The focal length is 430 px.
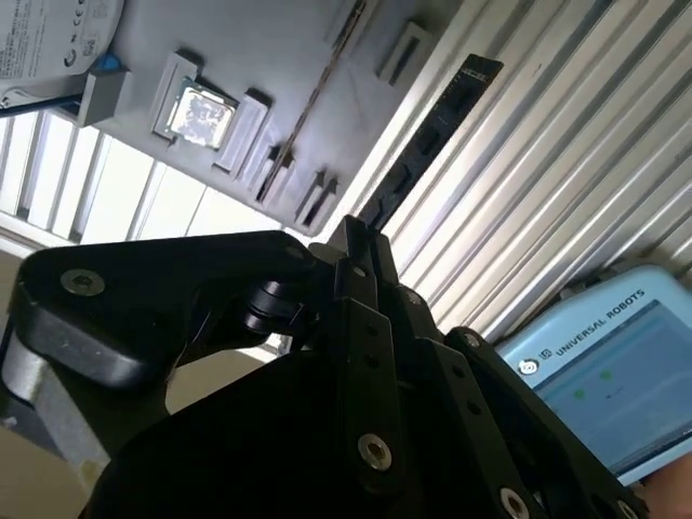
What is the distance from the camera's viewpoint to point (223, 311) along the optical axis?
97 mm

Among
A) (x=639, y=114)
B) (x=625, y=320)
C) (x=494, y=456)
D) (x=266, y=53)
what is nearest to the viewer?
(x=494, y=456)

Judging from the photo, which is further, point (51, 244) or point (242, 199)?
point (51, 244)

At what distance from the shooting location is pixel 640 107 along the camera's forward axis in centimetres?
28.3

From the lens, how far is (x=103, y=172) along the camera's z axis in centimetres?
30.7

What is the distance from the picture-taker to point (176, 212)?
322 mm

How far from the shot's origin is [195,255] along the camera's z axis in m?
0.092

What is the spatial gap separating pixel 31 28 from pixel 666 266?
44.1 centimetres

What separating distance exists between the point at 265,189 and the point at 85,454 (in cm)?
23.7

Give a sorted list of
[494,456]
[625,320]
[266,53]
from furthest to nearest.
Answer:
[625,320] → [266,53] → [494,456]

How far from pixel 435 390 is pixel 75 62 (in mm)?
252

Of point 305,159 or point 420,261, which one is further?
point 420,261

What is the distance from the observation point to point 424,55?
0.251 meters

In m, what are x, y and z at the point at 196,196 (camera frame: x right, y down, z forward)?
(-0.110, -0.046, 0.315)

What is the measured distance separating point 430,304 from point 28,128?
0.326 meters

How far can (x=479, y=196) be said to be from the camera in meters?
0.315

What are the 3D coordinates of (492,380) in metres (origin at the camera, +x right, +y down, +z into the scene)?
(0.035, 0.029, 0.101)

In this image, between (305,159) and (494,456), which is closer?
(494,456)

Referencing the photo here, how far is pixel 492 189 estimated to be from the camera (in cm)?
31.3

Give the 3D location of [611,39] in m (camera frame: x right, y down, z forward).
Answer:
(0.166, -0.137, 0.264)

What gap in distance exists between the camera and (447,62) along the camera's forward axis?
270mm

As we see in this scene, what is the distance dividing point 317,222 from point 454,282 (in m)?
0.131

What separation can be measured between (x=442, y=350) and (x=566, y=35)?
259 millimetres
